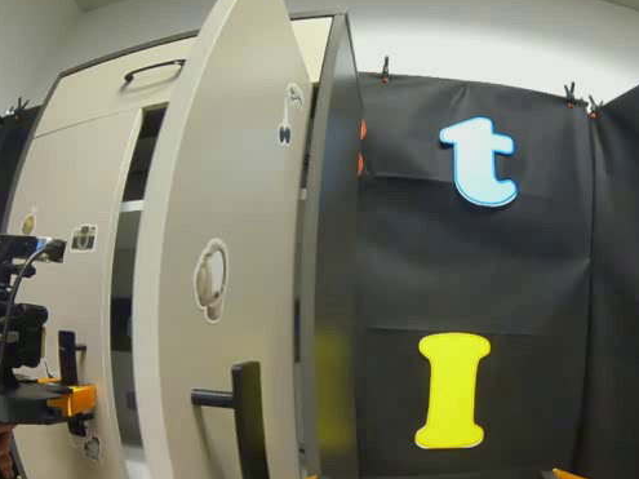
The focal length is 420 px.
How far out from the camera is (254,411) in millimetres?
192

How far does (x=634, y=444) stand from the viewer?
0.538 metres

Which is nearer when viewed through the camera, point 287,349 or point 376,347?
point 287,349

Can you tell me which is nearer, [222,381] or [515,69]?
[222,381]

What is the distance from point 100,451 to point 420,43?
5.098 feet

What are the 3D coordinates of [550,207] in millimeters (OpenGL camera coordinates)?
(509, 96, -823)

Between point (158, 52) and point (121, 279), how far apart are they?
454 millimetres

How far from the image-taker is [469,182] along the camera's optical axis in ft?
2.812

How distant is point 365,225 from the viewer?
0.865m

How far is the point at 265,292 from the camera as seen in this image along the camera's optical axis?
0.337m

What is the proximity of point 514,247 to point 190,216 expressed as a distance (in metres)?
0.772

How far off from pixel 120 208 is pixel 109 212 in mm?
31

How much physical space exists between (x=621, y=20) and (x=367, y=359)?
1996 mm

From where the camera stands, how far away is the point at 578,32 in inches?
50.62

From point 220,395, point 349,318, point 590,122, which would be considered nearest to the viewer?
point 220,395

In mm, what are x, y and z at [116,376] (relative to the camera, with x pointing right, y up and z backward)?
(-405, -267, -687)

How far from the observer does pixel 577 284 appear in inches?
30.37

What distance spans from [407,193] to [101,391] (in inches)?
28.08

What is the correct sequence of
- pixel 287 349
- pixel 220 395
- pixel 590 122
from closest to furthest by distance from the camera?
pixel 220 395, pixel 287 349, pixel 590 122

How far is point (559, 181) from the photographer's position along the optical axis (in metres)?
0.835

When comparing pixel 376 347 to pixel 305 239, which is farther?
pixel 376 347

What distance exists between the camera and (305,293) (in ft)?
1.317

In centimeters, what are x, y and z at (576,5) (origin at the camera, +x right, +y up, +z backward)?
(102.3, 127.9, -133.6)
